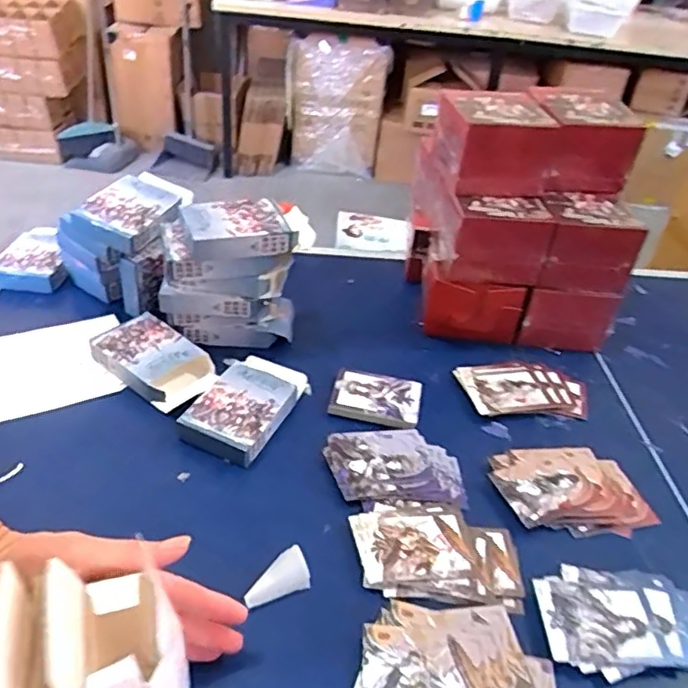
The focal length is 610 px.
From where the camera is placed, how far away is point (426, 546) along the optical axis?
1.643 ft

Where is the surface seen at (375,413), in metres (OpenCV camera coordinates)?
(0.033, 0.071, 0.625)

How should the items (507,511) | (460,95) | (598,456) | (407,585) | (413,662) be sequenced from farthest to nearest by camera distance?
(460,95) → (598,456) → (507,511) → (407,585) → (413,662)

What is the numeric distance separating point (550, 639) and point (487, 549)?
0.084 metres

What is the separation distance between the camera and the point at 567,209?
715 mm

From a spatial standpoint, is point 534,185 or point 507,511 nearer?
point 507,511

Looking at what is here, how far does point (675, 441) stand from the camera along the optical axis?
65.7 cm

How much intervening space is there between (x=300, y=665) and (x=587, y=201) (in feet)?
1.946

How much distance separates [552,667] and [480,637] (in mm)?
54

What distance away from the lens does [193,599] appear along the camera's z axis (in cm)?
39.1

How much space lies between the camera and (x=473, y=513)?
1.811 ft

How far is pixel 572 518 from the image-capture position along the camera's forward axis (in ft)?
1.802

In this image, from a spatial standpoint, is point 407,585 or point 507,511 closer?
point 407,585

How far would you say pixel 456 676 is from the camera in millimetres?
419

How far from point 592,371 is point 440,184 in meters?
0.295

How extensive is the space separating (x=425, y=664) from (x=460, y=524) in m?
0.129

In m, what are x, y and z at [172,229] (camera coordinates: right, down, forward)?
(-0.184, -0.122, 0.650)

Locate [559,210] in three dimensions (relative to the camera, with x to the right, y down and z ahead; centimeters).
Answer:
(25.6, -15.8, 71.9)

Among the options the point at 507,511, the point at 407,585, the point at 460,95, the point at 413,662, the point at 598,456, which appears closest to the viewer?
the point at 413,662

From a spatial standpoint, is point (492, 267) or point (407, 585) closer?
point (407, 585)

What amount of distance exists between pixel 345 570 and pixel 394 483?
0.096 meters

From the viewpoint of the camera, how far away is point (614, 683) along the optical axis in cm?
43.7

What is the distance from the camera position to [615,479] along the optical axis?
1.961ft
